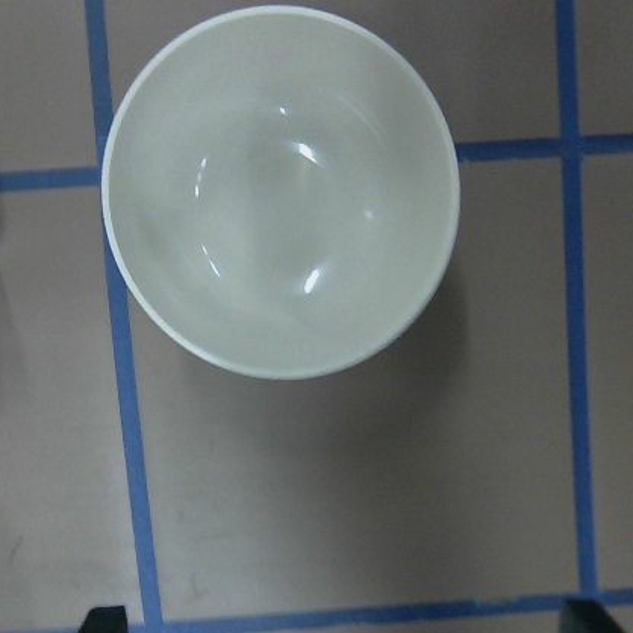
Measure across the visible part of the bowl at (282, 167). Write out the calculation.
Actual span ~ 14.9 cm
Edge pixels: (102, 192), (458, 192)
Span in pixels = 458 - 102 = 356 px
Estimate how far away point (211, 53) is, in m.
0.300
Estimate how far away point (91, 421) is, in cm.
37.5
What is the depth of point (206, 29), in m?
0.284
